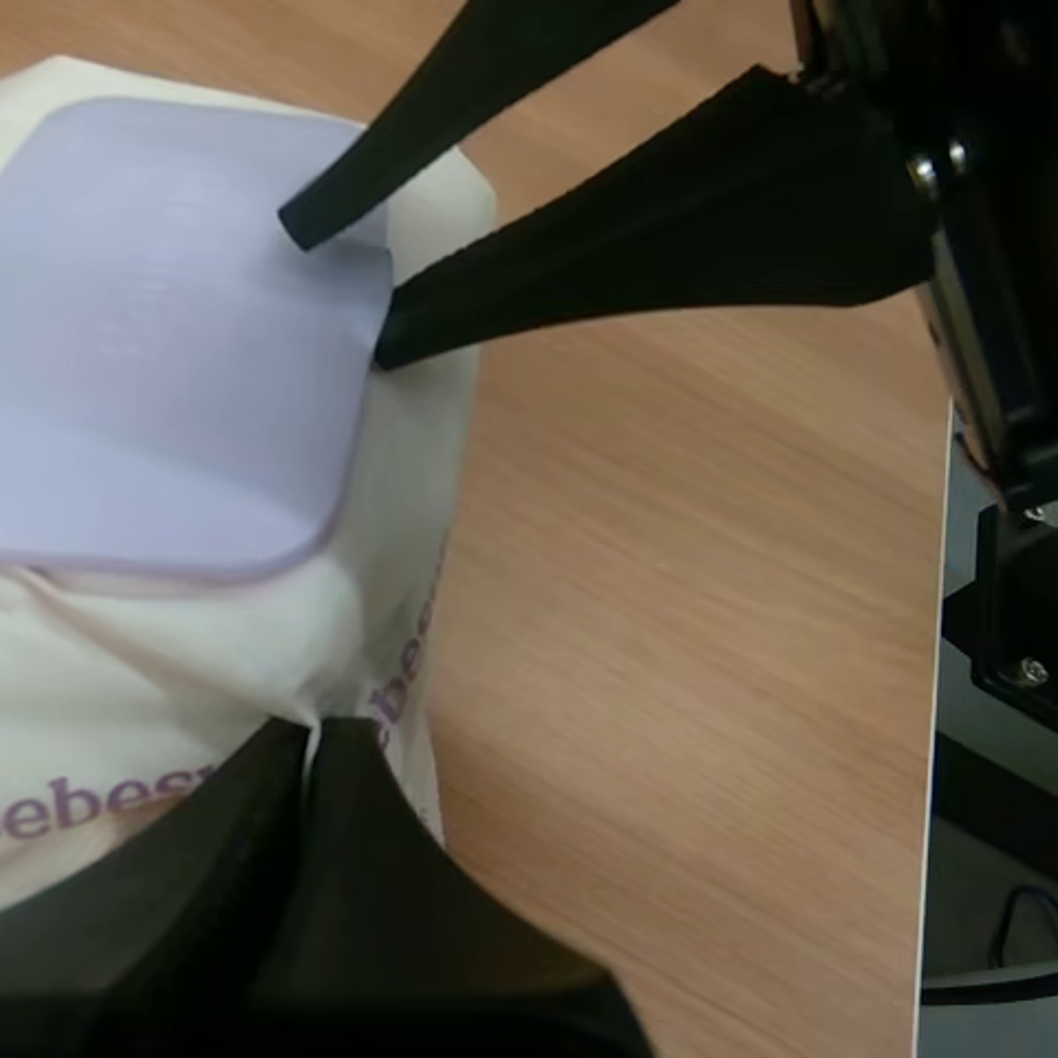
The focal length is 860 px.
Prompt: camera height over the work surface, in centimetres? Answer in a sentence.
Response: The lens's height over the work surface is 17.8 cm.

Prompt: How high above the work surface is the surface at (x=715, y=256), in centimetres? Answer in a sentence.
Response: The surface at (x=715, y=256) is 12.1 cm above the work surface.

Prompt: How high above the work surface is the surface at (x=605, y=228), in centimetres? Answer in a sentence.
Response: Relative to the work surface, the height of the surface at (x=605, y=228) is 11.7 cm.

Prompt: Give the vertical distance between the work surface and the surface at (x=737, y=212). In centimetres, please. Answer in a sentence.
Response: Relative to the work surface, the height of the surface at (x=737, y=212) is 12.7 cm.

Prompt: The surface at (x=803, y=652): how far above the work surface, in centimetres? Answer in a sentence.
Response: Relative to the work surface, the height of the surface at (x=803, y=652) is 0.0 cm.

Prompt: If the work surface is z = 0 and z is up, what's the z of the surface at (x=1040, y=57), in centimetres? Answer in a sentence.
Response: Measured up from the work surface, the surface at (x=1040, y=57) is at 15.3 cm.

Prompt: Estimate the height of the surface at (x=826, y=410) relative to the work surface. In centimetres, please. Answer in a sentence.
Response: Measured up from the work surface, the surface at (x=826, y=410) is at 0.0 cm.

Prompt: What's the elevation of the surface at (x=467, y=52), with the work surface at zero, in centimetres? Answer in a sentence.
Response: The surface at (x=467, y=52) is 12.8 cm above the work surface.

